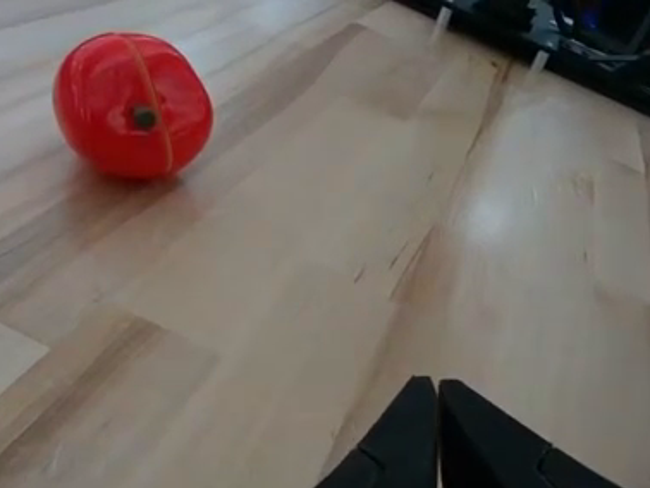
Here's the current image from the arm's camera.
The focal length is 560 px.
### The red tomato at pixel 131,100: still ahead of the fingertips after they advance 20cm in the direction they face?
No

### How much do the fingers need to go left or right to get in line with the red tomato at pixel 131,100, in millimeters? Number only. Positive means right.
-108

